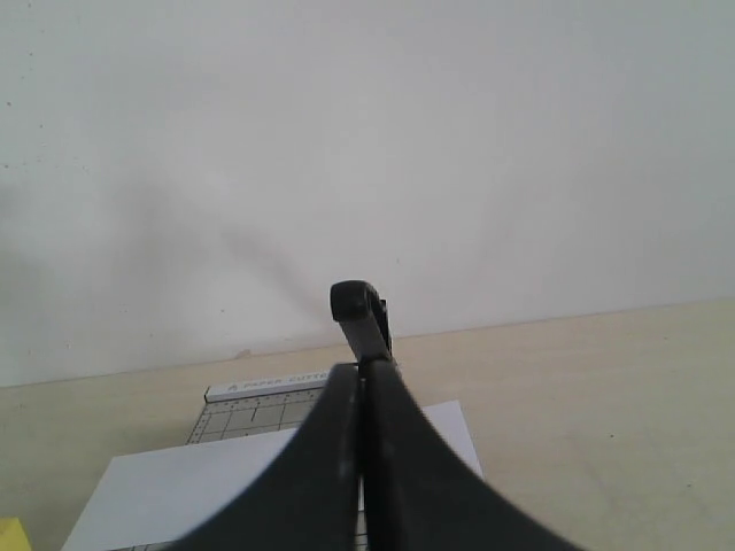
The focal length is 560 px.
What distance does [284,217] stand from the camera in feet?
2.12

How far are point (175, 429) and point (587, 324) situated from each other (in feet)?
1.52

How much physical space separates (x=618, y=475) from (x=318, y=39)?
0.47 m

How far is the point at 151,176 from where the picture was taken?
0.64 metres

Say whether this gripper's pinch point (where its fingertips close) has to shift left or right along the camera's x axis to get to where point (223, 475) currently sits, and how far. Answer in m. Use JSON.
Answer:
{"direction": "left", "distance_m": 0.109}

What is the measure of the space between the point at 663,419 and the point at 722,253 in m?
0.26

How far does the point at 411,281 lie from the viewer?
0.67 metres

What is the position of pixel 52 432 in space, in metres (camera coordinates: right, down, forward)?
(-0.339, 0.196, 0.619)

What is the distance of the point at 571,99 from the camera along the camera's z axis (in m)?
0.58

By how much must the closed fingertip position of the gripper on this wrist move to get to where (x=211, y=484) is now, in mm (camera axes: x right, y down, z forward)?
(-115, 144, 310)

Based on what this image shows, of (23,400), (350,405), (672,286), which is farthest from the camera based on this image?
(23,400)

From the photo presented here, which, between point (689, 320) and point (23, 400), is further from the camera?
point (23, 400)

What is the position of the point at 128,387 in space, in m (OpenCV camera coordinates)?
(-0.287, 0.165, 0.690)

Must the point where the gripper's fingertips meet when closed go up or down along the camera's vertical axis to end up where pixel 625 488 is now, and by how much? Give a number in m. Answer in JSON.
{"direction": "down", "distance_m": 0.138}

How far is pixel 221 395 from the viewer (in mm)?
548

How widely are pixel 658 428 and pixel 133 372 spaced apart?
59.4cm

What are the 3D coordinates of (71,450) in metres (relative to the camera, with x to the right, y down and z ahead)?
(-0.297, 0.202, 0.578)

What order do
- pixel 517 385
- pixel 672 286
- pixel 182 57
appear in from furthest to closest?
pixel 672 286
pixel 182 57
pixel 517 385

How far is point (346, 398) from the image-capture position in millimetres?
98

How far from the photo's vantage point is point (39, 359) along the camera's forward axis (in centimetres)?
73.0

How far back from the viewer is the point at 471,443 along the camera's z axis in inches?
18.65

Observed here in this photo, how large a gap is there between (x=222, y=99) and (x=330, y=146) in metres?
0.12

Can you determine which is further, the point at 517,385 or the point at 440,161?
the point at 440,161

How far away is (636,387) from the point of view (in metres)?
0.52

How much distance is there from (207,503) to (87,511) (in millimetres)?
98

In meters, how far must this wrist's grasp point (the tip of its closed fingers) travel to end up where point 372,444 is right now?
0.03

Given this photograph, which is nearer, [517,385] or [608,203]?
[517,385]
